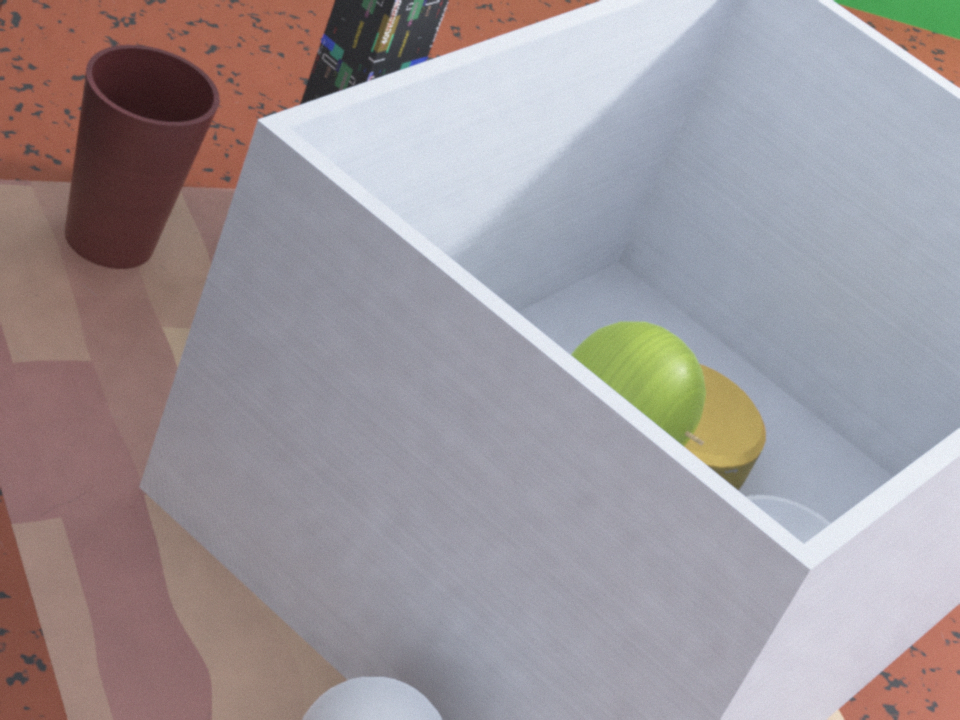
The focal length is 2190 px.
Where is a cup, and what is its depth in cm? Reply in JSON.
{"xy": [134, 150], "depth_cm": 111.0}
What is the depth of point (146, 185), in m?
1.128
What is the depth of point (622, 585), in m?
0.875
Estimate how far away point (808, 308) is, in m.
1.252
